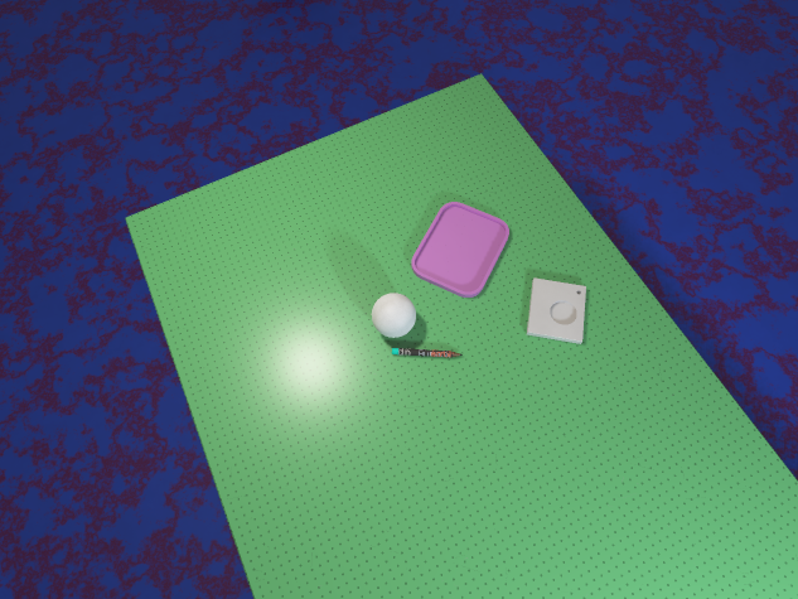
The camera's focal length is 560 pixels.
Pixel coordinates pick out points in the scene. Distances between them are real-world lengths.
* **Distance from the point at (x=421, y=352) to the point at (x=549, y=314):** 18.4 cm
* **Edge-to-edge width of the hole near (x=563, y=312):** 3.7 cm
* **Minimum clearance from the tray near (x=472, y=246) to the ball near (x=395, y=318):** 5.2 cm
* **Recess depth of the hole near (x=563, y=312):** 0.5 cm
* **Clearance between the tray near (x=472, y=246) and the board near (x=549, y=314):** 5.8 cm
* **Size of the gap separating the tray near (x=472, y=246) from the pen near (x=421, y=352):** 8.4 cm
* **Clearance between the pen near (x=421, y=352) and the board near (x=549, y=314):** 9.4 cm
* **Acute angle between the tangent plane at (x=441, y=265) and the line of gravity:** 90 deg
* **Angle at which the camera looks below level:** 65 deg
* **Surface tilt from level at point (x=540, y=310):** 0 deg
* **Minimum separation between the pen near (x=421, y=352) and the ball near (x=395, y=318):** 1.5 cm
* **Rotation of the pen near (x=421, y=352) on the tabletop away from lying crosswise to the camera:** 4 deg
